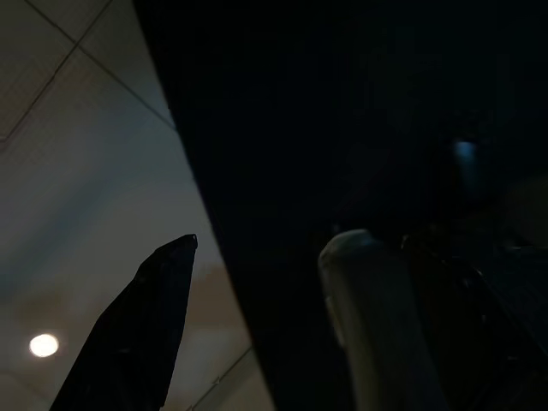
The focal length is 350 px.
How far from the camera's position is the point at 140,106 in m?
0.610

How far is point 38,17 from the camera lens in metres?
0.584

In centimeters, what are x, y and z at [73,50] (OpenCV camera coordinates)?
(-34.3, -26.7, 58.9)

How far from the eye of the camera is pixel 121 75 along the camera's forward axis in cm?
59.8

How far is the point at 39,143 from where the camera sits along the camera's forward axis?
24.10 inches

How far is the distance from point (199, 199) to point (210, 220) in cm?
5.6

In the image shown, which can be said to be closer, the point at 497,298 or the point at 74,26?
the point at 497,298

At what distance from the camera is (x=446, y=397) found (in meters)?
0.079

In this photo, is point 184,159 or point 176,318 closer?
point 176,318

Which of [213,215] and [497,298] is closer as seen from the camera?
[497,298]

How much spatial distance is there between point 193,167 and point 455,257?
53.7 centimetres

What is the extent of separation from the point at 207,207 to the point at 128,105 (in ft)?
0.751

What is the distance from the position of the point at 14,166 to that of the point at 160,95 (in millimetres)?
293

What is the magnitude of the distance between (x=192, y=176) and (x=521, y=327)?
0.589 m

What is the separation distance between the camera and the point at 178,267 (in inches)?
3.72

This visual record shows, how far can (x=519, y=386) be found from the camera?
62mm

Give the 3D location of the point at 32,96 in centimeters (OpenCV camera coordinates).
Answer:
(-41.9, -19.1, 59.9)

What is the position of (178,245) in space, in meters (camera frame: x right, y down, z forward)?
(-0.028, 0.011, 0.102)

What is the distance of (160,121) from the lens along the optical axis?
61.8 centimetres

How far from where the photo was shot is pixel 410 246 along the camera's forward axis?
0.106 metres

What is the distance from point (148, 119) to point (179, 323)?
58.8 centimetres
